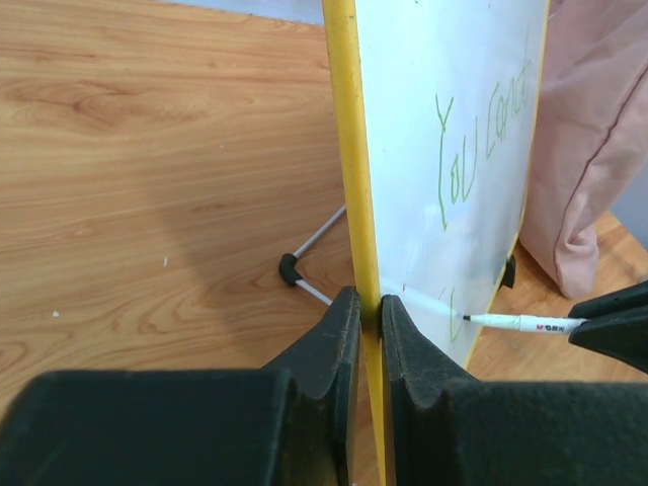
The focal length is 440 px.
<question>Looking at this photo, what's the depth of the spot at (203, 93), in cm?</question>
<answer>About 39.9 cm.</answer>
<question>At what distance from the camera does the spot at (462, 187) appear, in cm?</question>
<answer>About 20.6 cm.</answer>
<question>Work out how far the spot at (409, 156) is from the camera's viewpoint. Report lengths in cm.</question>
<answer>About 14.1 cm.</answer>
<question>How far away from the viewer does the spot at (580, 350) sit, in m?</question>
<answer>About 0.406 m.</answer>
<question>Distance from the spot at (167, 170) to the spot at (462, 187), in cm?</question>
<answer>About 21.7 cm.</answer>
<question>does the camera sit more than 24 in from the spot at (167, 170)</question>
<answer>No.</answer>
